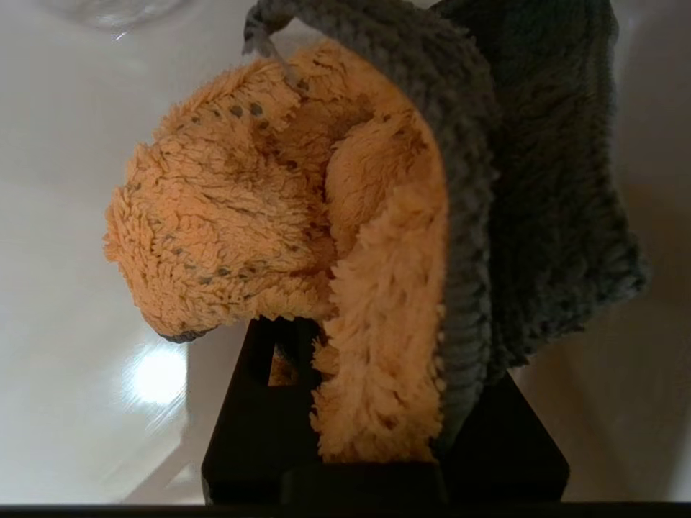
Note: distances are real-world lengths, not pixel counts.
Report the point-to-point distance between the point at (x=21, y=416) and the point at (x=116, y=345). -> approximately 4.5 centimeters
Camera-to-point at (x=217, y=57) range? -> approximately 17.7 centimeters
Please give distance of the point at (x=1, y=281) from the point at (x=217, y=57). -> approximately 11.9 centimeters
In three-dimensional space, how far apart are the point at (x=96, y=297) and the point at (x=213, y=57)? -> approximately 10.3 centimeters
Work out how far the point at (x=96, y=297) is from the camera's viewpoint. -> approximately 17.1 centimeters
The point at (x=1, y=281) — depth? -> approximately 16.5 centimeters
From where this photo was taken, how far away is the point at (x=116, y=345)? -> approximately 17.2 centimeters
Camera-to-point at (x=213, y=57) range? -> approximately 17.7 centimeters
